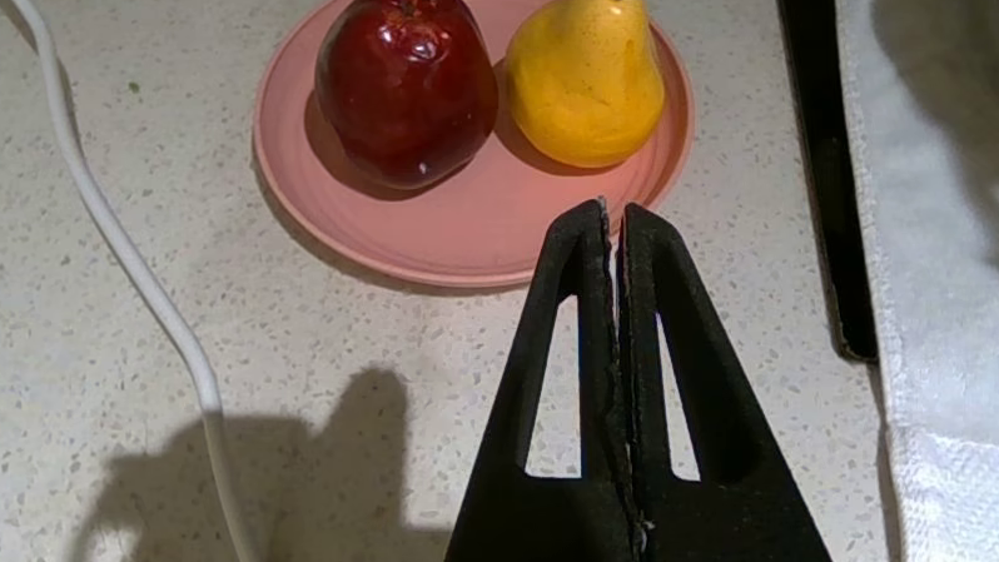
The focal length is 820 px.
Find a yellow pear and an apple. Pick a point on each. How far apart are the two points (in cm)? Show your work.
Yellow pear: at (580, 56), depth ≈ 32.8 cm
Apple: at (407, 91), depth ≈ 31.6 cm
Gap across the image ≈ 7.0 cm
Depth gap = 32.8 - 31.6 = 1.2 cm
Straight-line distance = √(gap across the image² + depth gap²) = √(7.0² + 1.2²) = 7.1 cm
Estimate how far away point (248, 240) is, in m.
0.361
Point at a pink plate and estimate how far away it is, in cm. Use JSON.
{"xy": [452, 235], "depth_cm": 35.8}
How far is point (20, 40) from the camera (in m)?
0.424
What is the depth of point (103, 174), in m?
0.379
